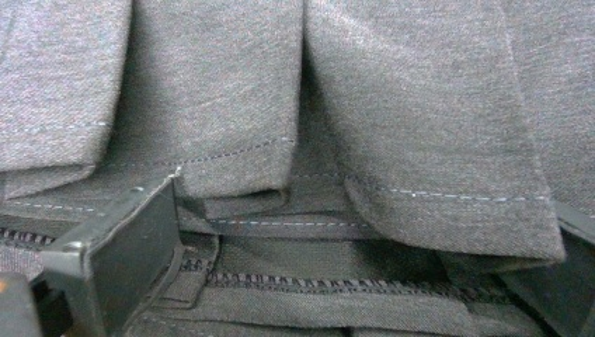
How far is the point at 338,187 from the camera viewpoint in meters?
0.111

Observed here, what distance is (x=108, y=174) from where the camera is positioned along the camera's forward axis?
117mm

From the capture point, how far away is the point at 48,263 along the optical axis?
55 mm

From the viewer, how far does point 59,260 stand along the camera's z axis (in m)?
0.054
